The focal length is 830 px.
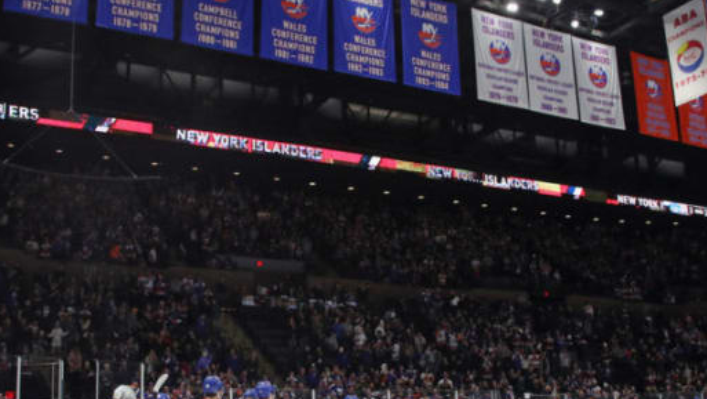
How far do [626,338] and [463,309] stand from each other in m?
7.43

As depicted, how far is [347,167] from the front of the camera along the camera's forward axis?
2663cm

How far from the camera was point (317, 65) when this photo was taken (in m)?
19.4

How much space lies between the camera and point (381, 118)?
31182 millimetres

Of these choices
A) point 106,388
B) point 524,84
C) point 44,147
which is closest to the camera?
point 106,388

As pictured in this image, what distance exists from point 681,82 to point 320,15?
27.7ft

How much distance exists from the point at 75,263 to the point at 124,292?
6.70 ft

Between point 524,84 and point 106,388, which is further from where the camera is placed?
point 524,84

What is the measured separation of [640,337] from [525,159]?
866 centimetres

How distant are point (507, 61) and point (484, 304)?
1225 cm

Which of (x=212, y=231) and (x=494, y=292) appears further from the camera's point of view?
(x=494, y=292)

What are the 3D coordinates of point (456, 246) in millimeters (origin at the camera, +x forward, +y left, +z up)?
(32924, -4120, -1867)

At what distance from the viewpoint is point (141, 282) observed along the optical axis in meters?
23.9

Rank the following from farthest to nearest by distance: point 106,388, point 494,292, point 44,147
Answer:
point 494,292
point 44,147
point 106,388

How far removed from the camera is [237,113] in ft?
91.3

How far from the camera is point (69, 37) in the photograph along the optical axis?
2232cm

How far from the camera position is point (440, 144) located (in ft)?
104

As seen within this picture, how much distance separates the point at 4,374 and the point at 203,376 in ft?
23.4

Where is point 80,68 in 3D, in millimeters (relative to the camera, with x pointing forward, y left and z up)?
(24749, 8014, 3847)

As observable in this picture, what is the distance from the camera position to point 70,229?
24.6 metres

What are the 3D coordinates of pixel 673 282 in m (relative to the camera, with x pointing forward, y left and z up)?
(37.19, -14.51, -3.75)

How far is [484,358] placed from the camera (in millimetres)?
27244

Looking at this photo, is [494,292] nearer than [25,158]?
No
